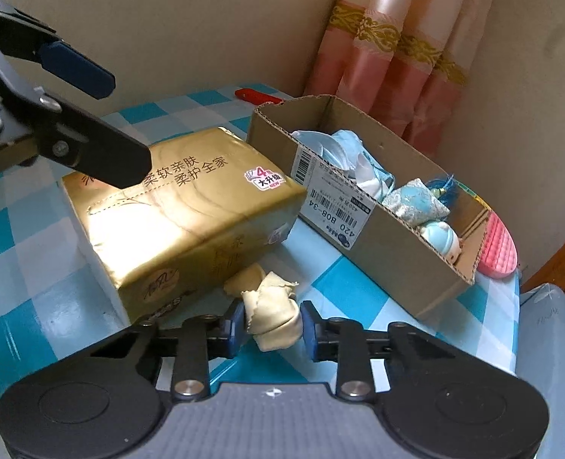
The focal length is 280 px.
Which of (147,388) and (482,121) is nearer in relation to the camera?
(147,388)

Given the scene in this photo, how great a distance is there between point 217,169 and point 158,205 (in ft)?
0.155

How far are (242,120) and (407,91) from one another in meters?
0.357

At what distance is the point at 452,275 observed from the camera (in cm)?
17.0

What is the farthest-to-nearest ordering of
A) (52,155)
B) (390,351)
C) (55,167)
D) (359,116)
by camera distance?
(359,116), (55,167), (390,351), (52,155)

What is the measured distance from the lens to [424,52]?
0.417 metres

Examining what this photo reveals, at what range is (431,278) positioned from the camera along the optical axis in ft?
0.602

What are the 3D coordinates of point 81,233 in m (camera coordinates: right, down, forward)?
(-0.107, 0.001, 0.123)

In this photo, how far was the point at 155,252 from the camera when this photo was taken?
0.388 ft

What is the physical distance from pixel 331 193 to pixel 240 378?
0.146 meters

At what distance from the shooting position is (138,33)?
25.4cm

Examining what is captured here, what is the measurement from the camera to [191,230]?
13.2 cm

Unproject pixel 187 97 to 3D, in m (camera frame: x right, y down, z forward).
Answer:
(-0.141, -0.201, 0.377)

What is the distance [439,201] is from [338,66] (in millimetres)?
420

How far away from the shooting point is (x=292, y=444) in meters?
0.039

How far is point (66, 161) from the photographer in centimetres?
6.4

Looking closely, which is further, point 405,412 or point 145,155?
point 145,155

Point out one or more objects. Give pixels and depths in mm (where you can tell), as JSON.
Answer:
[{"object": "blue-checked table", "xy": [25, 299]}, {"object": "gold tissue pack", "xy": [185, 216], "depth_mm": 137}, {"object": "open cardboard box", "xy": [393, 242], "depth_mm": 195}]
